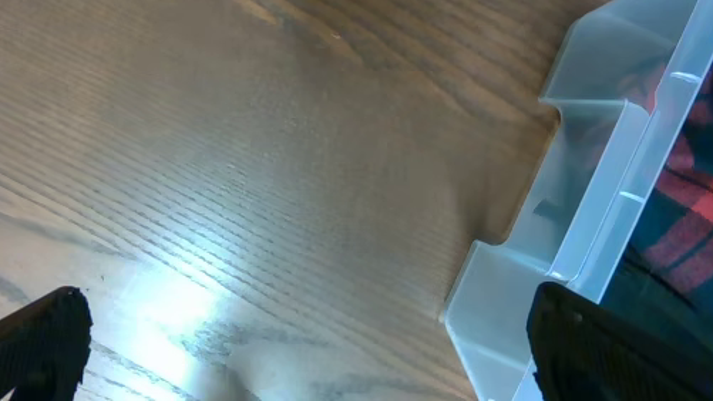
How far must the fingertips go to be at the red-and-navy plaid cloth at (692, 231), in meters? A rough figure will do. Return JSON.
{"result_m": 0.25}
